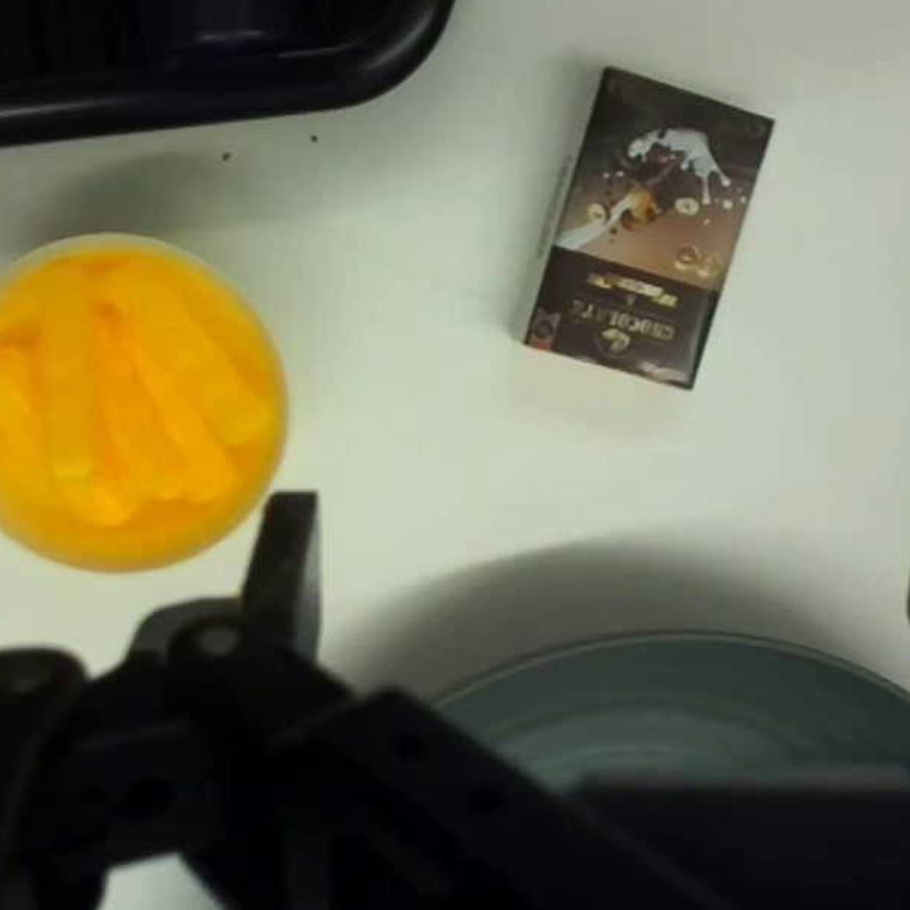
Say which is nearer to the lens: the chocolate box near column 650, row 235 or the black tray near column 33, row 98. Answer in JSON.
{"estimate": "black tray"}
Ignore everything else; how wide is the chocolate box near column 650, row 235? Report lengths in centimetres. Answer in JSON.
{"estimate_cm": 4.9}
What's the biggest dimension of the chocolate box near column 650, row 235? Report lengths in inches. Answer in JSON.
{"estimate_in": 3.0}
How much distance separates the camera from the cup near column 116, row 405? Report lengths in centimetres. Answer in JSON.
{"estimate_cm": 25.6}
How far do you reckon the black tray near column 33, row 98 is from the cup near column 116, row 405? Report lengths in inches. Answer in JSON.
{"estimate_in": 2.9}
